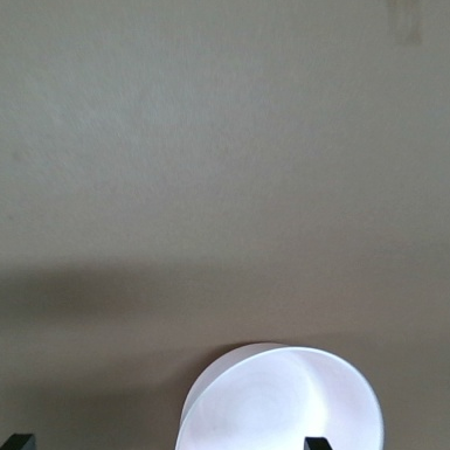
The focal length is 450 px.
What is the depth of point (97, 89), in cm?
23.5
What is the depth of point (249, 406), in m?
0.279
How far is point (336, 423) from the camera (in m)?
0.279
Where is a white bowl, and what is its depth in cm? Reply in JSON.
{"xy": [268, 396], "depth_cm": 28.0}
